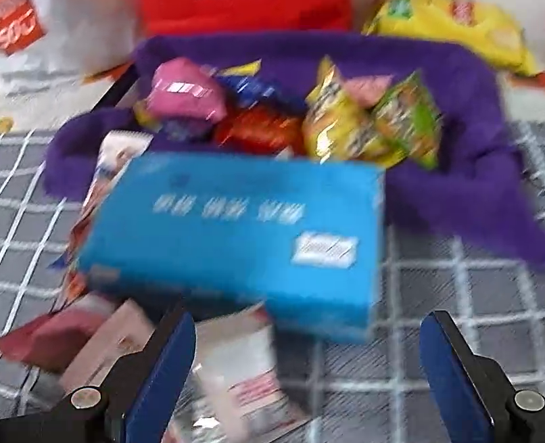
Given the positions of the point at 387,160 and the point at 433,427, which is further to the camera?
the point at 387,160

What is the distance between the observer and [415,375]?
19.9 cm

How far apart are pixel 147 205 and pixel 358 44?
26.7 cm

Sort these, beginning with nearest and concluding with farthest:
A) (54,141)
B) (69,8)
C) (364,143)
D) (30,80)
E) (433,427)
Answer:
(433,427)
(364,143)
(54,141)
(69,8)
(30,80)

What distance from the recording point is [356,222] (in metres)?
0.196

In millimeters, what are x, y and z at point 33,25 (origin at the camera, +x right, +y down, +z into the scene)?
(-277, -218, 379)

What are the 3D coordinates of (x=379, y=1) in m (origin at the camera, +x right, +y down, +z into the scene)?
(0.117, -0.249, 0.413)

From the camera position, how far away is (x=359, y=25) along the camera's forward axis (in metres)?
0.453

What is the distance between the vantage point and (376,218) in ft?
0.654

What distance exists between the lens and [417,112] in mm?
267

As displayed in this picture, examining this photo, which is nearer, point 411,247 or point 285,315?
point 285,315

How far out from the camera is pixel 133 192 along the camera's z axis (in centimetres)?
22.6

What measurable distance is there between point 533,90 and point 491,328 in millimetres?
281

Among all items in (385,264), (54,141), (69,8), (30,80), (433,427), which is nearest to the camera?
(433,427)

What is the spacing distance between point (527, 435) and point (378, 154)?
0.242 metres

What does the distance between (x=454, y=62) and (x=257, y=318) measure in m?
0.301

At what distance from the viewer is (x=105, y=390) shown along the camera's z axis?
0.076 metres

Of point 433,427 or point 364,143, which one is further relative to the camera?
point 364,143

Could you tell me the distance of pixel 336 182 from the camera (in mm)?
213

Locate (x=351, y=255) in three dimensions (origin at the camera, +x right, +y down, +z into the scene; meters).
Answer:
(0.035, 0.015, 0.186)

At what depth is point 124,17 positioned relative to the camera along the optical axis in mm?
426

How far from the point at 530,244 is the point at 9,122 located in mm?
533

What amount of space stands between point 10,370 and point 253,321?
0.172 m
